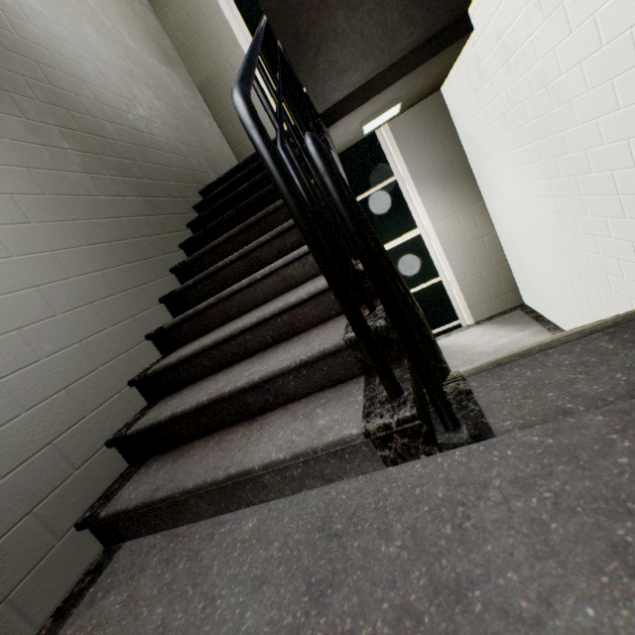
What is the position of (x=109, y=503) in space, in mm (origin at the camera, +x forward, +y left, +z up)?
(1338, 876, -784)

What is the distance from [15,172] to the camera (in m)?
1.74

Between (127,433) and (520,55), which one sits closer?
(127,433)

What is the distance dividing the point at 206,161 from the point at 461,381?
13.4 ft

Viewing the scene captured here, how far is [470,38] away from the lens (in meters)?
2.93

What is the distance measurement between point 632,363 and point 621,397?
14 centimetres

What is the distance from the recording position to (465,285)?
16.7 ft

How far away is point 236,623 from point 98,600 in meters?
0.69

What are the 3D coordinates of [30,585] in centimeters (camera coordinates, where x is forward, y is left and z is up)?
(115, 104, -97)

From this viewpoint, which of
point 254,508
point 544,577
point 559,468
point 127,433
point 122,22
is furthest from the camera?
point 122,22

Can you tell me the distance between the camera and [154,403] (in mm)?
1800

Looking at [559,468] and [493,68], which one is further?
[493,68]

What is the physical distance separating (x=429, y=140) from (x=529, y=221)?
75.7 inches

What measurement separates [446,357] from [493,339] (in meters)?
0.68

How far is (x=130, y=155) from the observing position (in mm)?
2701

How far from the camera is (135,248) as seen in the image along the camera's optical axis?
230cm

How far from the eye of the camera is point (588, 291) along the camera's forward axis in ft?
9.69

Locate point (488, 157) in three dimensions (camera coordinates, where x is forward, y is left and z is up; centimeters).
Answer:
(378, -204, 191)

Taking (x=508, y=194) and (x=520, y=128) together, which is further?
(x=508, y=194)

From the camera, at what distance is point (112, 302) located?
1.95 m

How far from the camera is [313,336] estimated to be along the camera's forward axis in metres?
1.38

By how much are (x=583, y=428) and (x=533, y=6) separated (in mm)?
2667

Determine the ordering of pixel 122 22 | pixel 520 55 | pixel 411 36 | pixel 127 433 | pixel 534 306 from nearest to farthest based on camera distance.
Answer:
pixel 127 433 < pixel 520 55 < pixel 411 36 < pixel 122 22 < pixel 534 306
